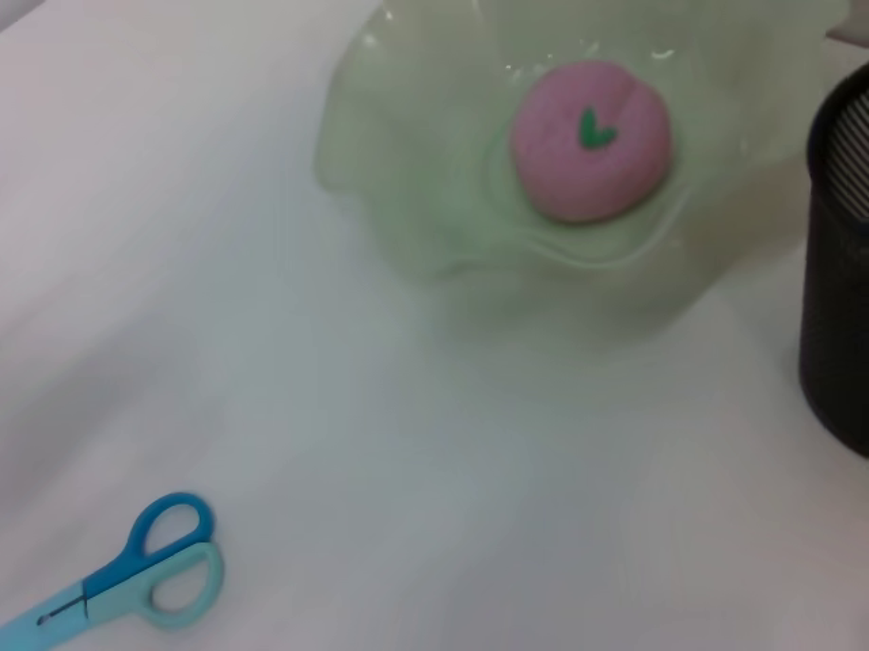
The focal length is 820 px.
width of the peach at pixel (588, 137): 6.4 cm
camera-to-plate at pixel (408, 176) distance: 37.5 cm
